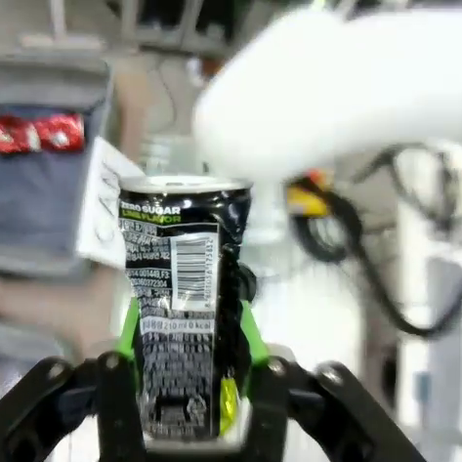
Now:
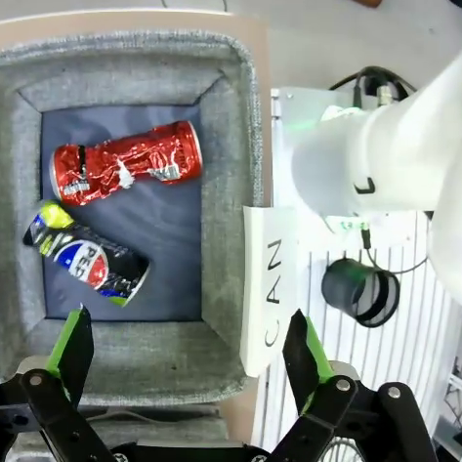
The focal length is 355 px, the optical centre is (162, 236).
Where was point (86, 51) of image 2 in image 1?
[31, 61]
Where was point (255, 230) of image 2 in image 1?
[96, 153]
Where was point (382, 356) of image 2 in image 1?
hidden
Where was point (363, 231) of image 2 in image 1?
hidden
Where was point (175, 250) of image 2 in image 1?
[57, 197]
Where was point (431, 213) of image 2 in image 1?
[303, 245]
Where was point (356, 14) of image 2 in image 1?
hidden
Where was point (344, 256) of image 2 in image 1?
hidden
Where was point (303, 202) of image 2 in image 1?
hidden
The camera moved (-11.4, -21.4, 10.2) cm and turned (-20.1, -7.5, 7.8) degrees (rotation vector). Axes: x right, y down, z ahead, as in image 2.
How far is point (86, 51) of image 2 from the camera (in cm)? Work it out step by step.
In image 1: (31, 61)
Lens distortion: too large to triangulate
Estimated depth ~ 24.5 cm
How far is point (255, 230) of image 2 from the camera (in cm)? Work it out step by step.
In image 1: (96, 153)
Lens distortion: small
Without the rotation = (96, 153) rotated by (20.1, 7.5, -7.8) degrees = (116, 15)
Parallax in y = 15 - 230 = -215 px
Pixels from centre = 15 - 236 = -221 px
Depth = (focal length * move down - pixels from centre * move ahead) / parallax = (355 * (-21.4) - (-221) * 10.2) / (-215) = (-7597 - (-2254.2)) / (-215) = -5342.8 / (-215) = 24.9 cm
